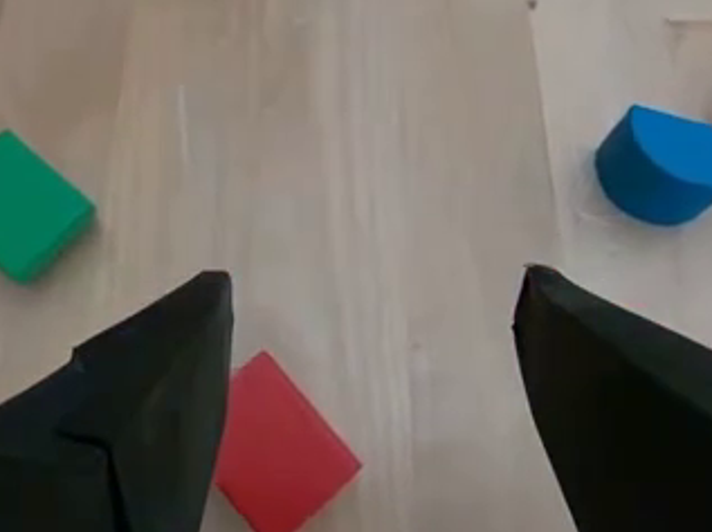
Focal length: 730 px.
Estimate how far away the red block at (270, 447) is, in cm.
17.1
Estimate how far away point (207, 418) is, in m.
0.089
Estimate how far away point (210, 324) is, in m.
0.087
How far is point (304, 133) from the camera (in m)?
0.239
